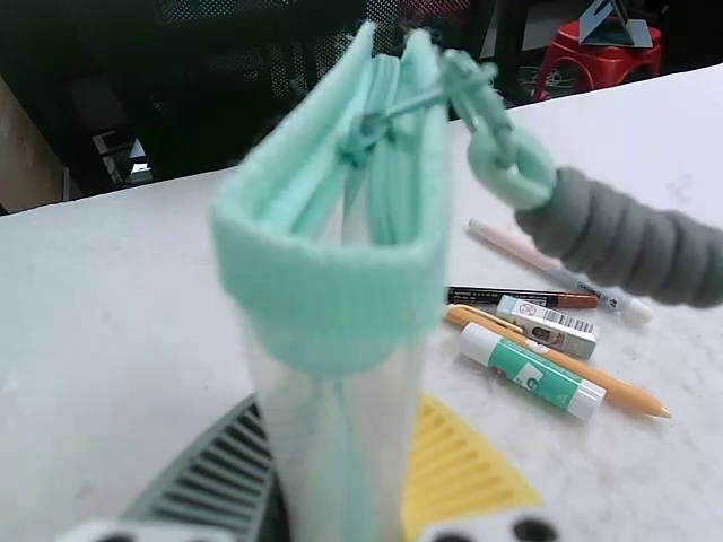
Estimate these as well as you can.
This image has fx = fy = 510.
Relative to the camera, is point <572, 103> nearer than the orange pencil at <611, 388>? No.
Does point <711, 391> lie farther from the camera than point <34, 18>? No.
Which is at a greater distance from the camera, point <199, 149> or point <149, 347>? point <199, 149>
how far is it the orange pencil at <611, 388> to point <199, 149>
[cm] 51.8
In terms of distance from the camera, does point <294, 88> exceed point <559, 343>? Yes.
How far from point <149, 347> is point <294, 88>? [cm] 37.5
